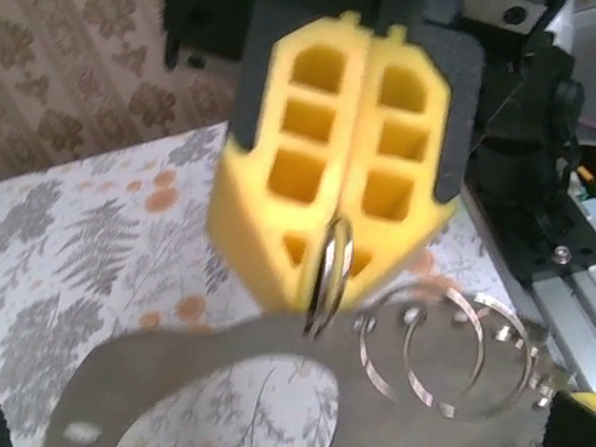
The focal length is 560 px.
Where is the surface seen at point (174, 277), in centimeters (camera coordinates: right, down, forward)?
(-12.0, 5.2, 53.3)

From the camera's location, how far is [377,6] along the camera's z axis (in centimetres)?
12.5

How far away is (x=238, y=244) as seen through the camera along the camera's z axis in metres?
0.118

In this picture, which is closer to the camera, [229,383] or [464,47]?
[464,47]

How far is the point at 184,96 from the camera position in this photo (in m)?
0.759

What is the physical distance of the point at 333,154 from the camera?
11.3 cm

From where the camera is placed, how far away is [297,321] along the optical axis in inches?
4.32

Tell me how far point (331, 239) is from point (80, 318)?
0.470 meters

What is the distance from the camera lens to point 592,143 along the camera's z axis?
0.533 m

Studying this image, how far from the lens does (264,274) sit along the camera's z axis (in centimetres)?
11.3

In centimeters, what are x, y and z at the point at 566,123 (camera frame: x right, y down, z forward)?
(19.4, -7.2, 41.2)

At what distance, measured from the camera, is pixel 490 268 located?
0.455 meters

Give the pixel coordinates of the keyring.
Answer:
[331, 278]

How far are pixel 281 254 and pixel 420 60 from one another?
5.2 centimetres

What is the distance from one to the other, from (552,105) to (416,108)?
323 millimetres

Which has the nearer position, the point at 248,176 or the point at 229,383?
the point at 248,176

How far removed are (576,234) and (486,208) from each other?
0.074m

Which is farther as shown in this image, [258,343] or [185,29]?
[185,29]
